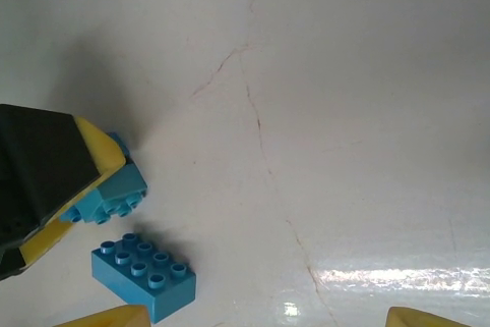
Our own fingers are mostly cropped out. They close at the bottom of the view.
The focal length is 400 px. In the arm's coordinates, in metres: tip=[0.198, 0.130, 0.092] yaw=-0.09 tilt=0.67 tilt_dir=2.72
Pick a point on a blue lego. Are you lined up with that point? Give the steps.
Blue lego: at (140, 273)
Where the gripper would land if lowered vertically: (392, 225)
Error right in the image ≈ -0.136 m
Error up in the image ≈ -0.054 m
Image right, in the arm's axes = (cos(yaw), sin(yaw)) = (cos(-0.09), sin(-0.09)) = (0.996, -0.090)
Image up, in the arm's axes = (-sin(yaw), cos(yaw)) = (0.090, 0.996)
Move = error right × image right + error up × image up = -0.136 × (0.996, -0.090) + (-0.054) × (0.090, 0.996) = (-0.140, -0.042) m
Goal = tip + move = (0.198, 0.130) + (-0.140, -0.042) = (0.058, 0.088) m
Length of the move = √((-0.140)² + (-0.042)²) = 0.146 m
Lined up (within 0.02 m)? 0.146 ≥ 0.02, so no
